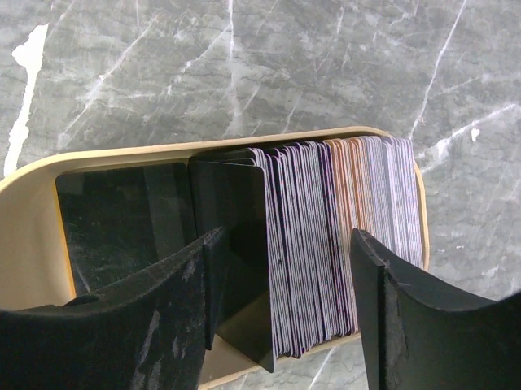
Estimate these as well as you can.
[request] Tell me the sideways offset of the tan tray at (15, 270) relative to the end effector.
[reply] 4.1 in left.
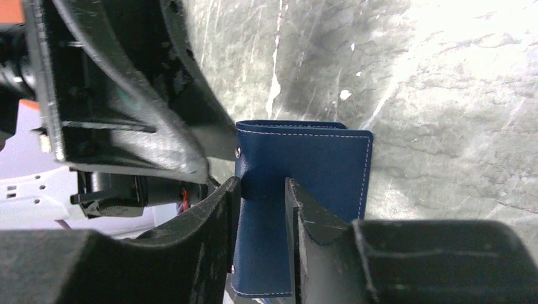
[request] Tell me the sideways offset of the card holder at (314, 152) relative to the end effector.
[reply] 1.1 in right.
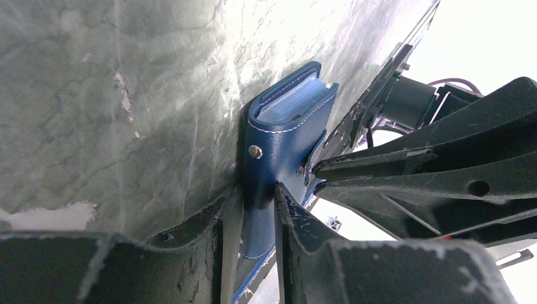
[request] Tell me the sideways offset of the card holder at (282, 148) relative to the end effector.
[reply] 0.5 in right.
